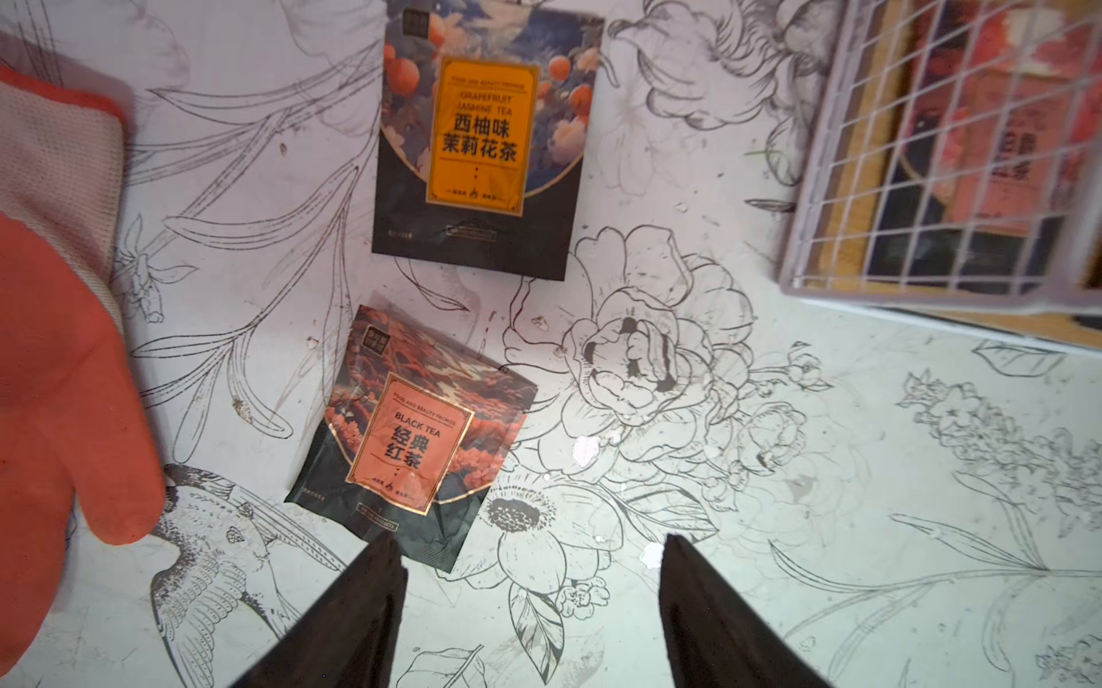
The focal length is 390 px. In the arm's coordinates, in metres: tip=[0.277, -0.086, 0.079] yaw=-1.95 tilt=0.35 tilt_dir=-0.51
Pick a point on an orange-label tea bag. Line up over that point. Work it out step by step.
Orange-label tea bag: pixel (419, 426)
Spot straight below the gripper: (526, 439)
Gap right in the picture ~ -0.044 m
Gap up in the picture ~ 0.010 m
Picture right, in the arm's axes = (cos(yaw), sin(yaw)) = (cos(-1.95), sin(-1.95)) = (-0.370, -0.929)
Picture up, in the arm's axes = (-sin(yaw), cos(yaw)) = (0.929, -0.370)
Move = gap right * picture right + gap up * picture up = -0.044 * (-0.370, -0.929) + 0.010 * (0.929, -0.370) = (0.026, 0.037) m
New position = tip + move = (0.277, -0.086) + (0.026, 0.037) = (0.303, -0.049) m
Length of the move = sqrt(0.026**2 + 0.037**2) = 0.045 m
Already lined up (within 0.02 m)? 0.045 >= 0.02, so no
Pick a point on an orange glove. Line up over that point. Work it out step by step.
Orange glove: pixel (74, 431)
Spot straight below the gripper: (526, 439)
Gap right in the picture ~ -0.175 m
Gap up in the picture ~ 0.011 m
Picture right, in the arm's axes = (cos(yaw), sin(yaw)) = (cos(-1.95), sin(-1.95)) = (-0.370, -0.929)
Picture up, in the arm's axes = (-sin(yaw), cos(yaw)) = (0.929, -0.370)
Move = gap right * picture right + gap up * picture up = -0.175 * (-0.370, -0.929) + 0.011 * (0.929, -0.370) = (0.075, 0.159) m
New position = tip + move = (0.277, -0.086) + (0.075, 0.159) = (0.352, 0.073) m
Length of the move = sqrt(0.075**2 + 0.159**2) = 0.176 m
Already lined up (within 0.02 m)? 0.176 >= 0.02, so no
